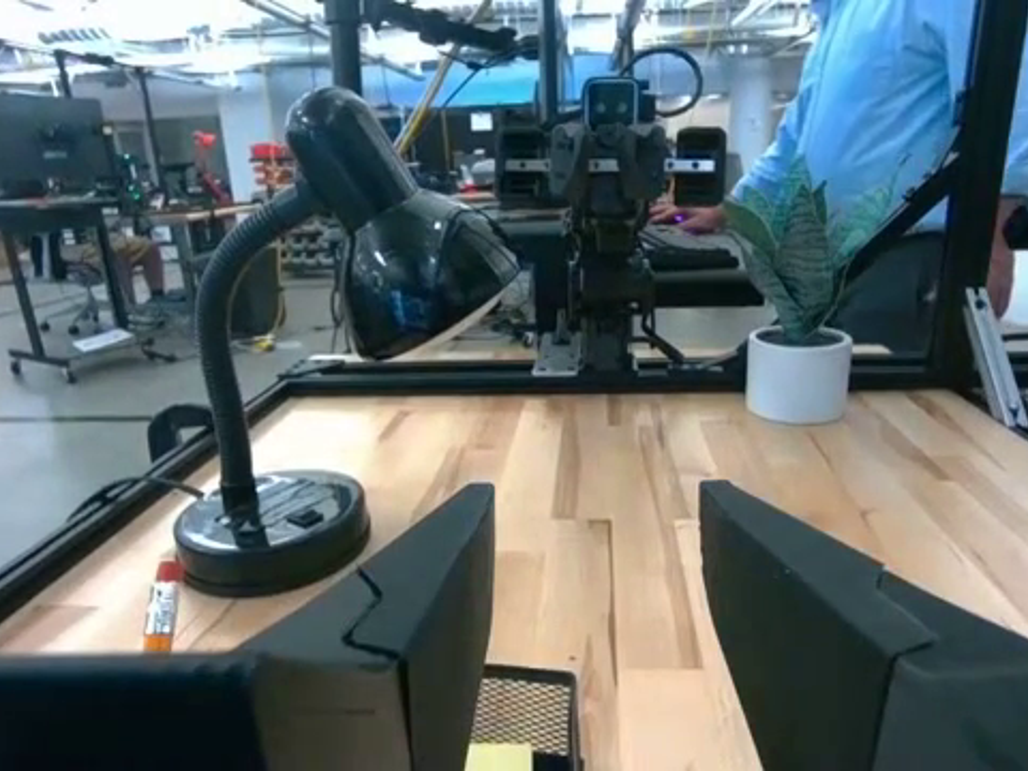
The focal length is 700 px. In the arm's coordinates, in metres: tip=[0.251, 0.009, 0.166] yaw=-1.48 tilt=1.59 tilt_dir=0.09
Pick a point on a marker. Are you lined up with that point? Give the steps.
Marker: pixel (159, 624)
Where the gripper would land if lowered straight down: below the picture
Offset right in the picture ≈ -0.235 m
Offset up in the picture ≈ 0.231 m
Picture right, in the arm's axes = (cos(yaw), sin(yaw)) = (cos(-1.48), sin(-1.48)) = (0.091, -0.996)
Picture up, in the arm's axes = (-sin(yaw), cos(yaw)) = (0.996, 0.091)
Move = offset right * picture right + offset up * picture up = -0.235 * (0.091, -0.996) + 0.231 * (0.996, 0.091) = (0.209, 0.255) m
Goal = tip + move = (0.251, 0.009) + (0.209, 0.255) = (0.460, 0.264) m
Distance to move = sqrt(0.209^2 + 0.255^2) = 0.330 m
Lined up (within 0.02 m)? 0.330 >= 0.02, so no
